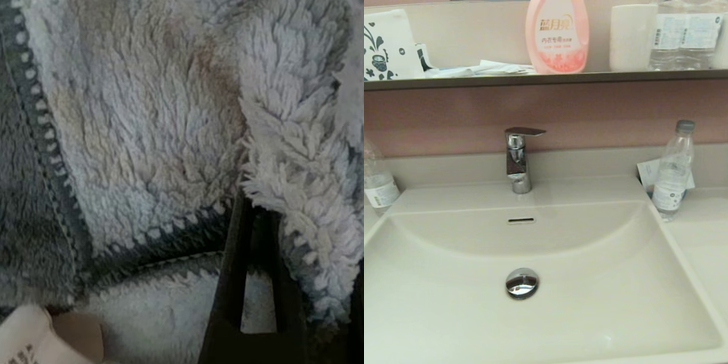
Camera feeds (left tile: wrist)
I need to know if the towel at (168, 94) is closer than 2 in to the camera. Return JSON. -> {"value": false}
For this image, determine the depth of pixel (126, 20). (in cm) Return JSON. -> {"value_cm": 11.6}
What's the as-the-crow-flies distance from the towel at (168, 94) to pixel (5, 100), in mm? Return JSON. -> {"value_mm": 38}
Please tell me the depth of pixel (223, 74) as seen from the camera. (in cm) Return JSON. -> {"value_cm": 11.2}
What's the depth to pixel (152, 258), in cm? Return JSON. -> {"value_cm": 12.7}
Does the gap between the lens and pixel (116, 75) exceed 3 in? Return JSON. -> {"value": true}
